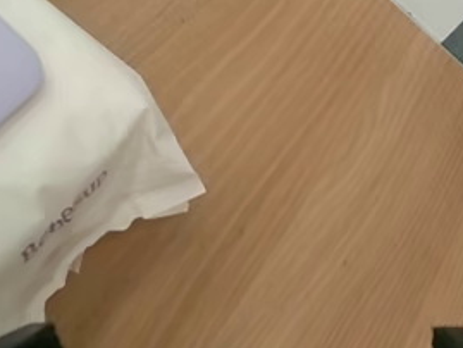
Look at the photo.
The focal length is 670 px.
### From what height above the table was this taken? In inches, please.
11.0 inches.

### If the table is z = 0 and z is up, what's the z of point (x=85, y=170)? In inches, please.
2.4 inches.

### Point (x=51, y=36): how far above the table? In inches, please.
2.6 inches.

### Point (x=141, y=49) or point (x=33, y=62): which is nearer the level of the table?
Point (x=141, y=49).

